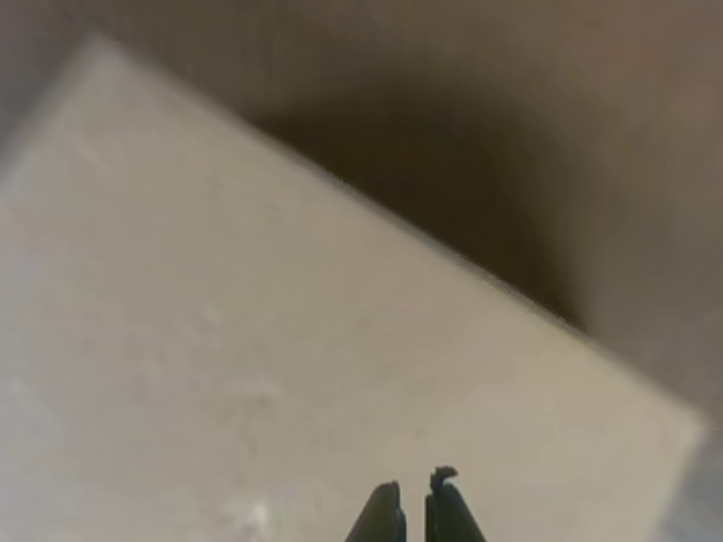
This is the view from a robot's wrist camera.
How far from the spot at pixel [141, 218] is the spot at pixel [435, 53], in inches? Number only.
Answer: 6.1
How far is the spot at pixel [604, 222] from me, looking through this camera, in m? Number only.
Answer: 0.280
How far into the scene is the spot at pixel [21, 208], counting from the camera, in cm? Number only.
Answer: 18.8
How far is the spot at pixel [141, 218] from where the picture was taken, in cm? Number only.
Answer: 18.6
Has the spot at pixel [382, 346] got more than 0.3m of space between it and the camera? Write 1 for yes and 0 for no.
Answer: 0
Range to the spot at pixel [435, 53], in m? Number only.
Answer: 0.283
